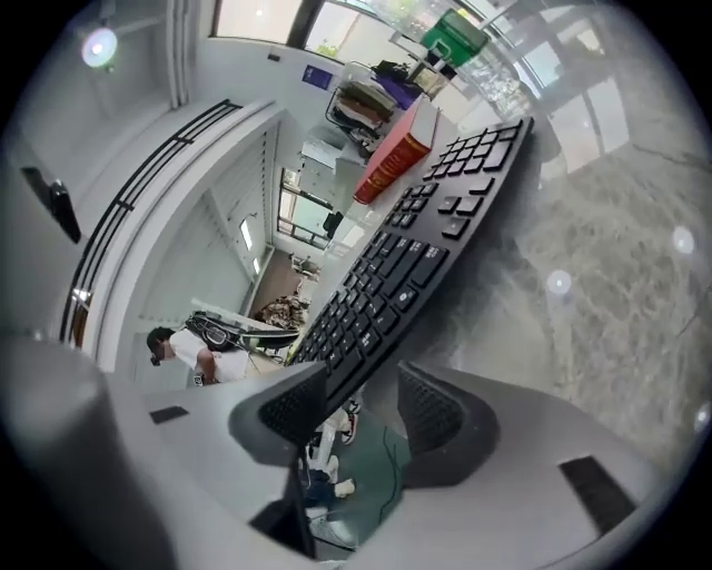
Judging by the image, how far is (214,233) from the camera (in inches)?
98.76

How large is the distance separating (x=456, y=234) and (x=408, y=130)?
0.25 meters

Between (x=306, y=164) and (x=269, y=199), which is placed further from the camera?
(x=269, y=199)

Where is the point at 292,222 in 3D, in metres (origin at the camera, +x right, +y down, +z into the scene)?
(-2.039, -1.850, 4.702)

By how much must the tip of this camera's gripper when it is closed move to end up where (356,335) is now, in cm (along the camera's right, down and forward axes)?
(0.4, -1.2, 2.2)

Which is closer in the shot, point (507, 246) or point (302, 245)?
point (507, 246)

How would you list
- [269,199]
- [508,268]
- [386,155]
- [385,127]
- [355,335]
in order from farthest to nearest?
[269,199], [385,127], [386,155], [355,335], [508,268]

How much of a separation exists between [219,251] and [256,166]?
6.533ft

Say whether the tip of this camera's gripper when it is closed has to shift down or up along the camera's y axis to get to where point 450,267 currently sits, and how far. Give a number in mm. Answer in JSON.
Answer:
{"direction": "up", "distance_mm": 63}

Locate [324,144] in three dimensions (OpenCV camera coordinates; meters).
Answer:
(-0.596, -2.342, 2.322)

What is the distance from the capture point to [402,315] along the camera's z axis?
4.27 inches

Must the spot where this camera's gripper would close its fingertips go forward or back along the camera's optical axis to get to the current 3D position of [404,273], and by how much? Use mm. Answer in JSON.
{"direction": "forward", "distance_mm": 25}

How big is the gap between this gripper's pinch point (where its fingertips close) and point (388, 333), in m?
0.03

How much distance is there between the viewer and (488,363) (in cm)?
7.7

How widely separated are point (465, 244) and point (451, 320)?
0.180 ft

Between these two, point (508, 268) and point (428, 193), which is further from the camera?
point (428, 193)

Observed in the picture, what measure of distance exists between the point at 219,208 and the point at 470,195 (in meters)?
3.23

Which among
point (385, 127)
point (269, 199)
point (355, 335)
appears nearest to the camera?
point (355, 335)

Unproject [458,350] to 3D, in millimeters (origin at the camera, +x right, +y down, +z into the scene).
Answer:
(66, 44, 99)

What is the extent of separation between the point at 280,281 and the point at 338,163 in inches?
143.22

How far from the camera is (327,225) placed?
9.257 ft

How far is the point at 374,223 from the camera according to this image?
35.7 cm

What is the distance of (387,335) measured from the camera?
108 millimetres

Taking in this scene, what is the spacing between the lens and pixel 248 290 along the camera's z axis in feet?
15.14

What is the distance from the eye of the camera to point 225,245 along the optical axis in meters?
3.12

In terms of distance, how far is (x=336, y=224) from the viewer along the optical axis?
2850 mm

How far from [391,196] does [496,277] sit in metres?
0.29
